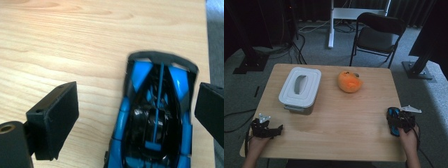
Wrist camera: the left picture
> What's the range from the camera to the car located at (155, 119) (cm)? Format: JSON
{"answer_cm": 11.3}
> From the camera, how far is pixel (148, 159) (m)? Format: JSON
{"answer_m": 0.110}
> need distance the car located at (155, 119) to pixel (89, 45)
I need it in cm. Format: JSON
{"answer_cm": 13.0}
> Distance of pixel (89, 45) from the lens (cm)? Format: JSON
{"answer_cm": 19.9}
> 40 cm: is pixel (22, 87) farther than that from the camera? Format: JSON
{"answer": false}
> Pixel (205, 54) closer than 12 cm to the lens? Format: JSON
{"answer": false}
